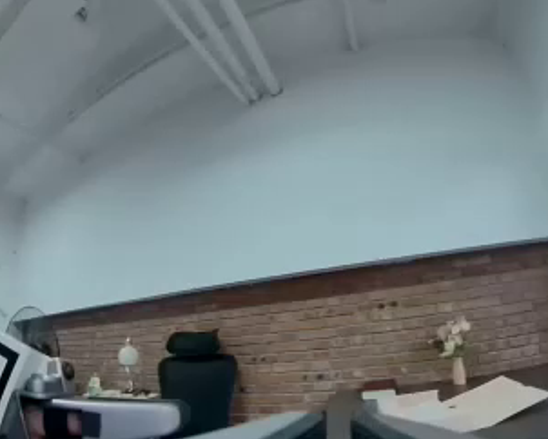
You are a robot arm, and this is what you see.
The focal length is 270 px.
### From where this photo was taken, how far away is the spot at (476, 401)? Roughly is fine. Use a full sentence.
As far as I can tell, the spot at (476, 401) is 0.6 meters from the camera.

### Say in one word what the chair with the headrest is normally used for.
Sitting

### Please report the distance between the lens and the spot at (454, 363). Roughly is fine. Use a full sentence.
From the viewpoint of this photo, the spot at (454, 363) is 1.0 meters away.

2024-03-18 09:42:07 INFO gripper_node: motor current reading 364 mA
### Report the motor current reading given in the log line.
364 mA

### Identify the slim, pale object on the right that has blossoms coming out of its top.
It is a vase holding flowers.

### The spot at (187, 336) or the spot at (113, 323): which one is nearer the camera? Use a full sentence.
When the spot at (187, 336) and the spot at (113, 323) are compared by distance to the camera, the closer is the spot at (187, 336).

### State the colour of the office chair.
The office chair is black.

